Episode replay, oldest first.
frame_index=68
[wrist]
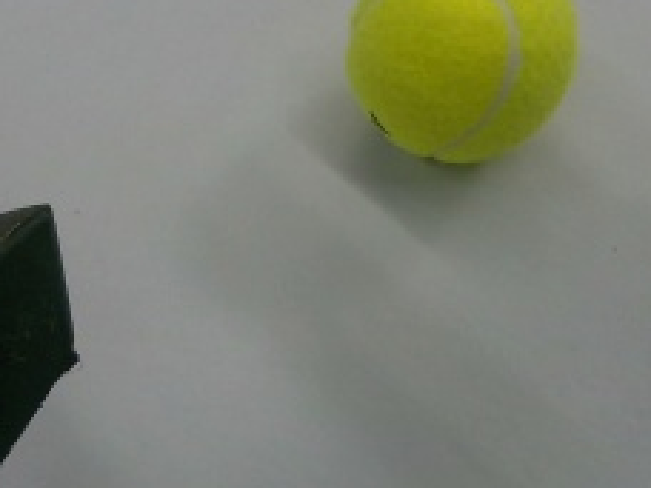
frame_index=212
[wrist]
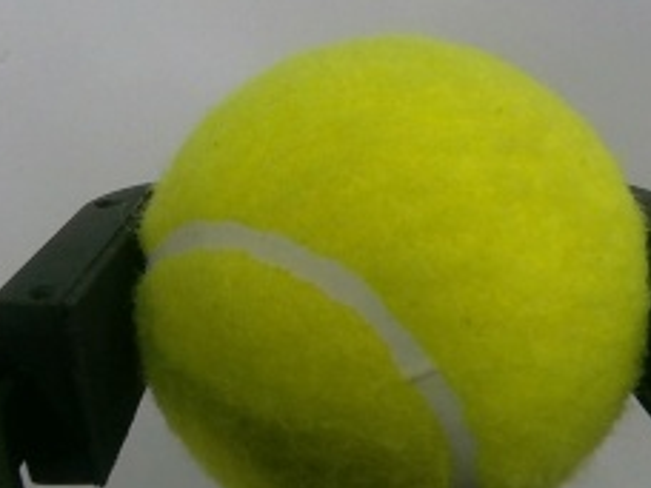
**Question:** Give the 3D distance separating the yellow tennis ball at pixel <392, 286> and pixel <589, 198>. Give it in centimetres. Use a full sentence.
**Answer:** As the crow flies, the yellow tennis ball at pixel <392, 286> to pixel <589, 198> is 2.8 cm.

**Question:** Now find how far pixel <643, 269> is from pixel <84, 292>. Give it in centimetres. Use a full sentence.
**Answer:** As the crow flies, pixel <84, 292> to pixel <643, 269> is 7.0 cm.

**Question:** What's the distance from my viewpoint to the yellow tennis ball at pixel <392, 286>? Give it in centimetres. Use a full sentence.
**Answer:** Relative to the camera, the yellow tennis ball at pixel <392, 286> sits at a depth of 6.5 cm.

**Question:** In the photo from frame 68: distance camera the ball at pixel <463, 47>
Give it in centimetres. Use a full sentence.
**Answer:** The distance between the camera and the ball at pixel <463, 47> comes out to 15.5 cm.

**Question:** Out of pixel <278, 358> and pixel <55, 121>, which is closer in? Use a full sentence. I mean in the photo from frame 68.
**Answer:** Of pixel <278, 358> and pixel <55, 121>, the one in front from the camera's view is pixel <278, 358>.

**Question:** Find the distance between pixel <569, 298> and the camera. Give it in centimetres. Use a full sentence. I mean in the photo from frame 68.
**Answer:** The camera is separated from pixel <569, 298> by 18.7 cm.

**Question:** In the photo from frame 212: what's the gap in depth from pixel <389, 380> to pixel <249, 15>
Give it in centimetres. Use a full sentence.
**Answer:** The depth of pixel <249, 15> exceeds that of pixel <389, 380> by 11.8 cm.

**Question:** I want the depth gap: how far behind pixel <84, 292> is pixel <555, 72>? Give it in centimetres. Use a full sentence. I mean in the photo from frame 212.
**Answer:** Taking pixel <84, 292> as the reference, pixel <555, 72> is farther away by 10.5 cm.

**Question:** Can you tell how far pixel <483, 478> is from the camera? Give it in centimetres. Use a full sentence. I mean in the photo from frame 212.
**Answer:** Pixel <483, 478> has a depth from the camera of 7.0 cm.

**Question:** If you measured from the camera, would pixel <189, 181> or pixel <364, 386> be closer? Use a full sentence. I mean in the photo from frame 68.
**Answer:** Between pixel <189, 181> and pixel <364, 386>, the lens is nearest to pixel <364, 386>.

